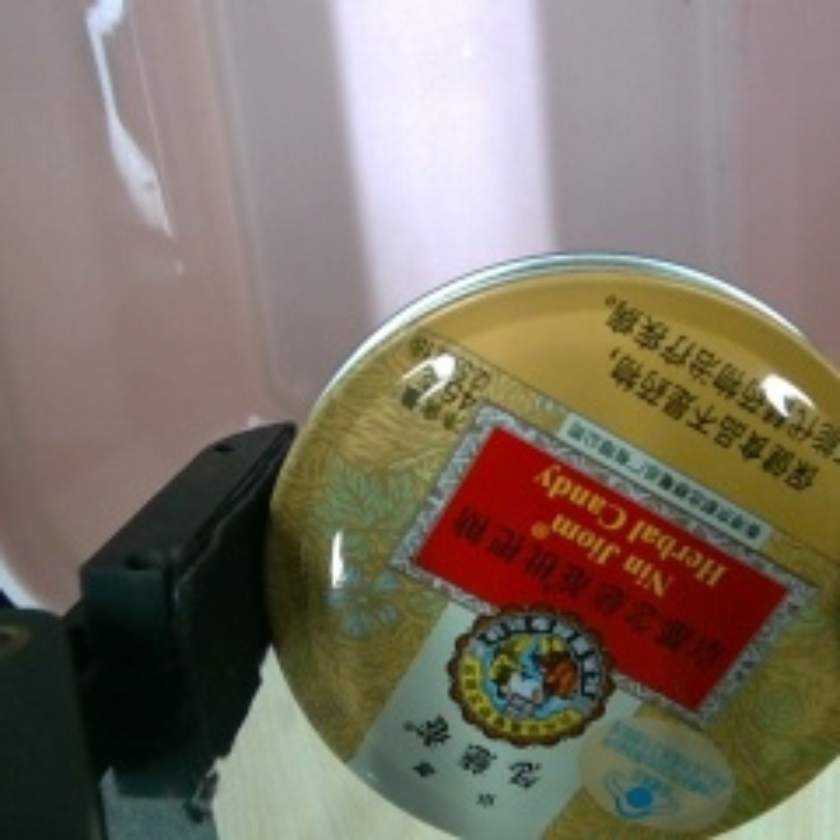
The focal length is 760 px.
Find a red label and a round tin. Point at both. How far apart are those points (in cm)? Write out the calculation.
Red label: at (544, 537), depth: about 6.9 cm
Round tin: at (593, 547), depth: about 7.0 cm
Gap across the image: about 0.5 cm
Depth gap = 7.0 - 6.9 = 0.1 cm
Distance = sqrt(gap across the image^2 + depth gap^2) = sqrt(0.5^2 + 0.1^2) = 0.5 cm
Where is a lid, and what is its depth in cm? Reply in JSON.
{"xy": [197, 176], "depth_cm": 21.8}
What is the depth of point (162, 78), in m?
0.212
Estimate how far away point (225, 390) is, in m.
0.233
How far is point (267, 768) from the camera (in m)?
0.266
